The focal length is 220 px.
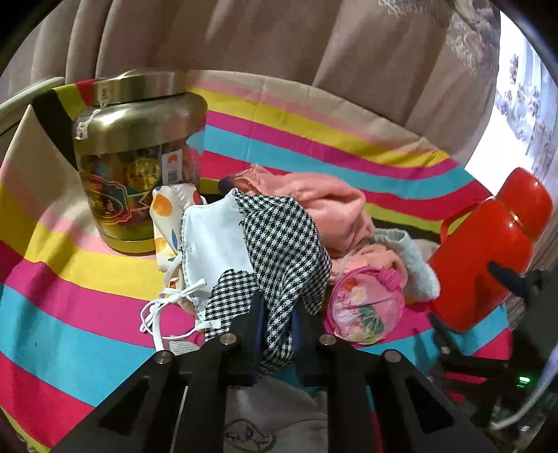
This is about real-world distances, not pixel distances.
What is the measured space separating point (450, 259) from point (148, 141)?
34.5cm

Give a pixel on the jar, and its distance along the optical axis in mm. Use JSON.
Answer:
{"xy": [140, 157], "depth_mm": 130}

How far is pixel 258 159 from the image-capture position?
1.280ft

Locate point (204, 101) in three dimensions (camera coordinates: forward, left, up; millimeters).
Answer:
(165, 66, 128)

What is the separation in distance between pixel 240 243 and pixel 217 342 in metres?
0.059

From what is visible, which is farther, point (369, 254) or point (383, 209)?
point (383, 209)

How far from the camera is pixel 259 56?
1.083ft

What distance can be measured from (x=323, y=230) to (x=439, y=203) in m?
0.479

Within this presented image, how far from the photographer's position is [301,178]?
0.189 meters

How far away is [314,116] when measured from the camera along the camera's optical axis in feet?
1.393

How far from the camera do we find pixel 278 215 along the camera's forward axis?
0.373 feet

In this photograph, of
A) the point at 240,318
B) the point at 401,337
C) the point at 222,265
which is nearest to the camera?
the point at 240,318

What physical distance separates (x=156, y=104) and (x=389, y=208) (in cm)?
44.0

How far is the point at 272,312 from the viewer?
102 mm

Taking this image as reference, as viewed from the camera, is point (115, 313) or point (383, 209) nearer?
point (115, 313)

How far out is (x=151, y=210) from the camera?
13.9 cm

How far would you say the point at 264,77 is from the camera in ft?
1.192

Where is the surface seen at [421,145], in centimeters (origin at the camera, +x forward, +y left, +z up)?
(47.5, -41.6, 26.6)
